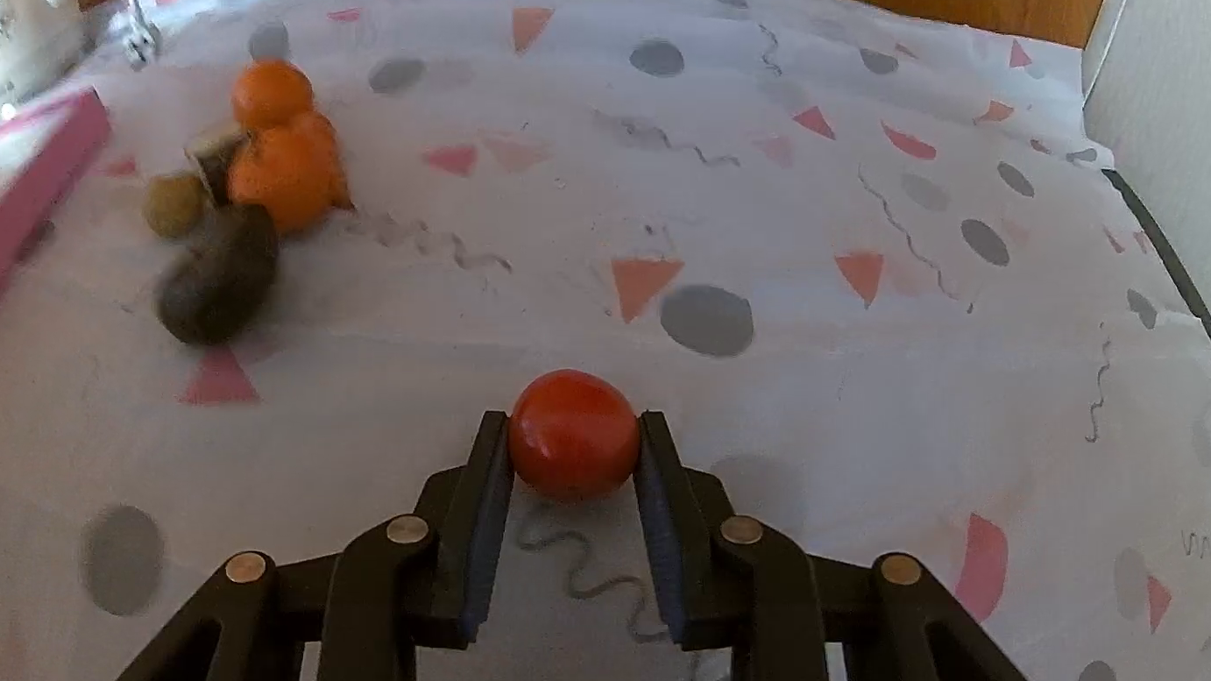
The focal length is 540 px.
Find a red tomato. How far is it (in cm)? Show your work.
Location: (571, 440)
Endpoints: (508, 435), (638, 435)
Apparent size = 638 - 508 = 130 px
Real size ≈ 2.7 cm
Depth = focal length * real size / apparent size = 540 * 2.7 / 130 = 11.2 cm
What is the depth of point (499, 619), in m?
0.10
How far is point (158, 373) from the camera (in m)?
0.13
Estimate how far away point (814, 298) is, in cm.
16.9
